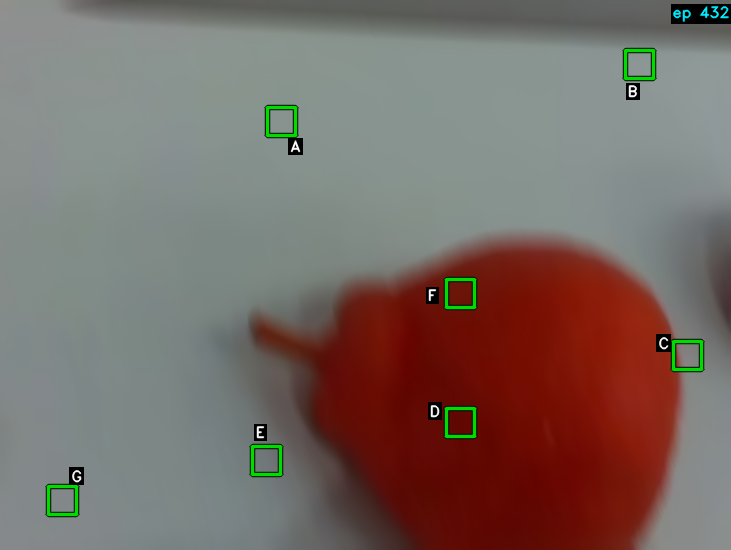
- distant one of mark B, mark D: Mark B
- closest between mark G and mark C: Mark G
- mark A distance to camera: 36.2cm
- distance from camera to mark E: 30.4cm
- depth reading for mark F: 30.1cm
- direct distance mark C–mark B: 11.6cm
